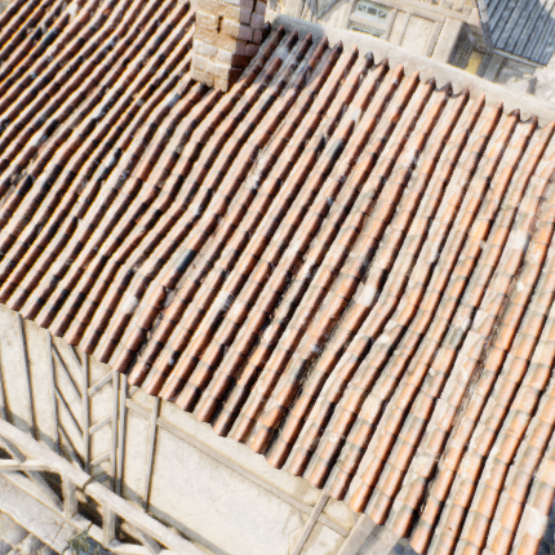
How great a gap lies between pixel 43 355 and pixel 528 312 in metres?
4.94

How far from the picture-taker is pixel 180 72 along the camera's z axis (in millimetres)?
4992

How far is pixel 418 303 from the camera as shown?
3670 millimetres

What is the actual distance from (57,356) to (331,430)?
298cm

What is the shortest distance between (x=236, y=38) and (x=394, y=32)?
20.9 ft

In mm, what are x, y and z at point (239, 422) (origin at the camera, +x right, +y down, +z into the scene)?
(-325, 1279, 3570)

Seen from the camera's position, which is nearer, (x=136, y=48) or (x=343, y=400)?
(x=343, y=400)

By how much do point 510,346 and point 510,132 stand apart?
221cm

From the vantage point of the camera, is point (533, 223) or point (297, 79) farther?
point (297, 79)

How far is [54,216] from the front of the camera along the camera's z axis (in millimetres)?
4541

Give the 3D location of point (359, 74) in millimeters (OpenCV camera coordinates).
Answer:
(907, -2193, 4592)

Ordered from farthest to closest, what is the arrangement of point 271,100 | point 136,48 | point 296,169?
point 136,48 → point 271,100 → point 296,169

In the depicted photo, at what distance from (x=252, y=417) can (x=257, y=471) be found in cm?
66

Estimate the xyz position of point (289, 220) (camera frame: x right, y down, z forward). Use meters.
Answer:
(0.13, -0.56, 4.14)

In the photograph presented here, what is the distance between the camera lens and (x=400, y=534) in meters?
3.03

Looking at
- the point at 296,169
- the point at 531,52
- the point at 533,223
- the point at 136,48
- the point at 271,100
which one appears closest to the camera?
the point at 533,223

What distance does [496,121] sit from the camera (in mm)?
4202

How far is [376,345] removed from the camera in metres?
3.62

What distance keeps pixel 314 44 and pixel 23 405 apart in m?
5.60

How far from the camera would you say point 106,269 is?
169 inches

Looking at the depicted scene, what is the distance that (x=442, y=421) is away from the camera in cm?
328

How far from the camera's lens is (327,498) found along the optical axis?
3.44m

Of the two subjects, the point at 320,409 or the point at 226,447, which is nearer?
the point at 320,409
